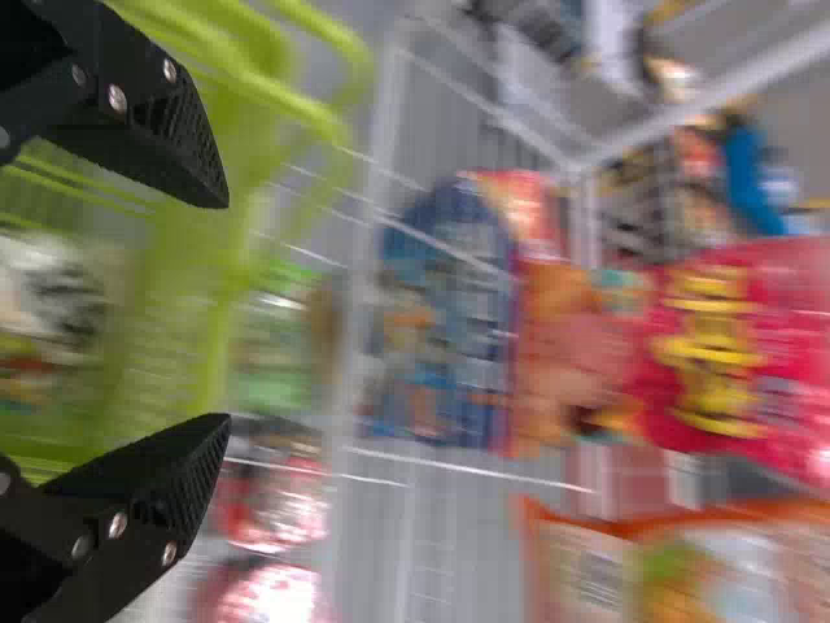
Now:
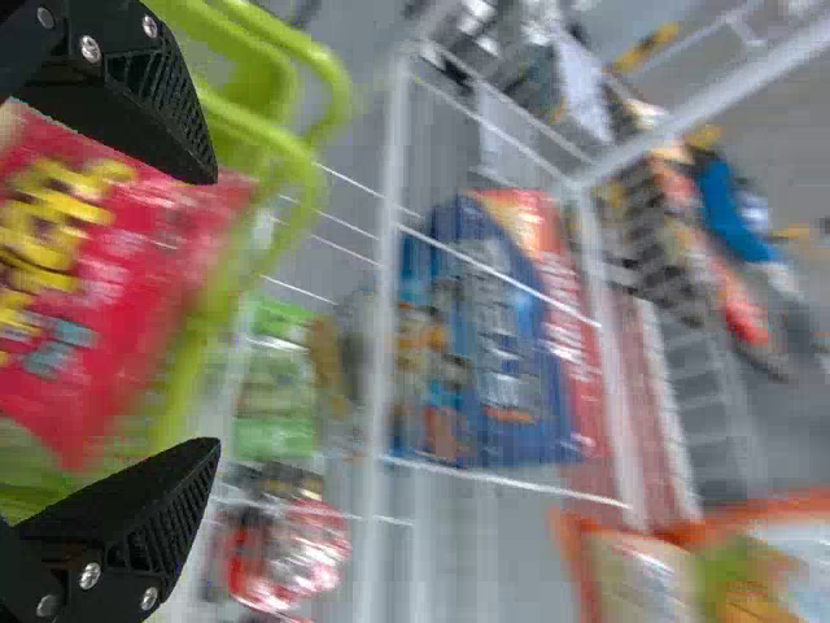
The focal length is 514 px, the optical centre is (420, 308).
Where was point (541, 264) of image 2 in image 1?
[531, 250]
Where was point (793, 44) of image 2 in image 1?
[811, 38]
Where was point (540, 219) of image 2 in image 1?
[535, 206]
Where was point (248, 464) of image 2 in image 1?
[246, 416]
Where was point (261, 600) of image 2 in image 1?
[253, 543]
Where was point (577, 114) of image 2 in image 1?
[603, 70]
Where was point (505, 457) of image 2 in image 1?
[481, 438]
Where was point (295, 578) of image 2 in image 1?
[283, 527]
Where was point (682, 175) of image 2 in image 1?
[705, 143]
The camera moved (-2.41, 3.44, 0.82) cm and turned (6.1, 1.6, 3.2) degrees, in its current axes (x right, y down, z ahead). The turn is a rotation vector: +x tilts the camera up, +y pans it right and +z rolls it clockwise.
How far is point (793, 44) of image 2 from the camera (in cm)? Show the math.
In image 1: (811, 38)
Lens distortion: small
Corrected for the turn = (811, 38) rotated by (-6.1, -1.6, -3.2) degrees = (757, 90)
Parallax in y = 90 - 44 = 46 px
Pixels from centre = 90 - 308 = -218 px
Depth = (focal length * move down - pixels from centre * move ahead) / parallax = (514 * 3.44 - (-218) * 0.82) / 46 = (1768.16 - (-178.76)) / 46 = 1946.92 / 46 = 42.3 cm
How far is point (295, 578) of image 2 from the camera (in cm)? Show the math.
In image 1: (283, 527)
Lens distortion: small
Corrected for the turn = (283, 527) rotated by (-6.1, -1.6, -3.2) degrees = (274, 605)
Parallax in y = 605 - 578 = 27 px
Pixels from centre = 605 - 308 = 297 px
Depth = (focal length * move down - pixels from centre * move ahead) / parallax = (514 * 3.44 - 297 * 0.82) / 27 = (1768.16 - 243.54) / 27 = 1524.62 / 27 = 56.5 cm
